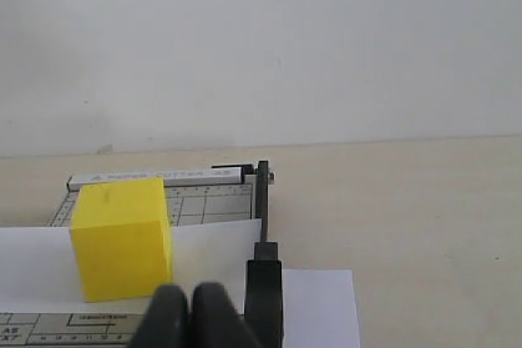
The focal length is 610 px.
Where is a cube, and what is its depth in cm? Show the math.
Position in the image: (121, 233)
Opposite edges: (114, 183), (128, 297)
Size in pixels = √((128 − 114)² + (297 − 183)²) = 115 px
Physical size ≈ 8.0 cm
Depth = focal length × physical size ÷ size in pixels = 610 × 8.0 ÷ 115 = 42.4 cm
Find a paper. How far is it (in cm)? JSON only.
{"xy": [15, 270], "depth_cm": 46.3}
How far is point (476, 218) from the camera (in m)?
0.519
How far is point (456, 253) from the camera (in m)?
0.480
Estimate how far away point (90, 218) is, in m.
0.399
